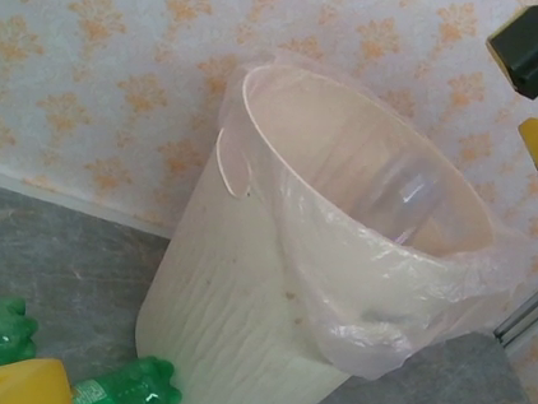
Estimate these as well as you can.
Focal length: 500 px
**Of two statements, 'the green bottle @ (115, 400) is left of the centre' and 'the green bottle @ (115, 400) is right of the centre', which is true, the second or the first?**
The first.

**Would cropping away the right half of the photo leave the green bottle @ (115, 400) in it?**
Yes.

